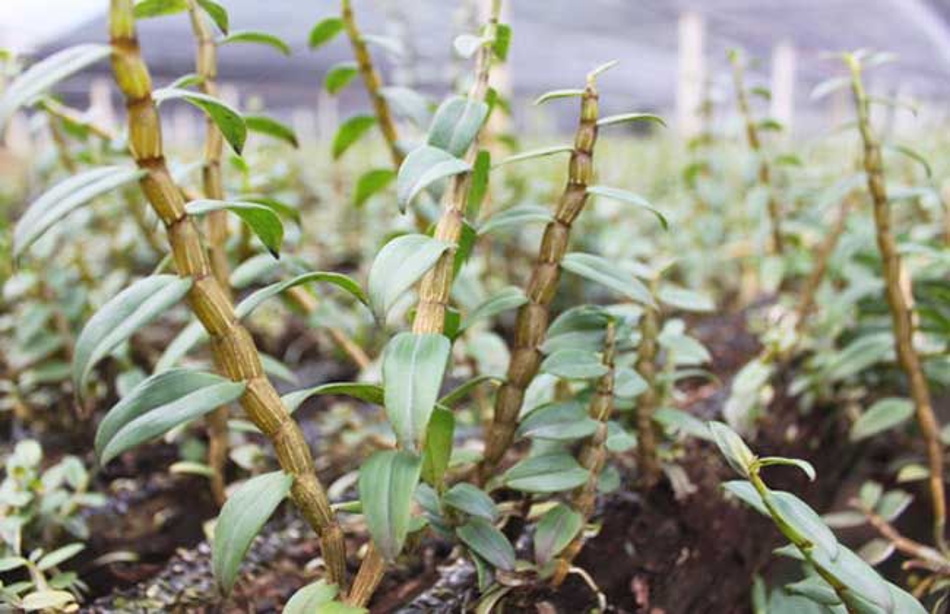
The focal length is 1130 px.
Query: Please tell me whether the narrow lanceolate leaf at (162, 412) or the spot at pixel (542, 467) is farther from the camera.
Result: The spot at pixel (542, 467)
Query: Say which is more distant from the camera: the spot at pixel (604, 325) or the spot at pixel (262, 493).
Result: The spot at pixel (604, 325)
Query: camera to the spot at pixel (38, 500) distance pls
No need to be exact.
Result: 548 mm
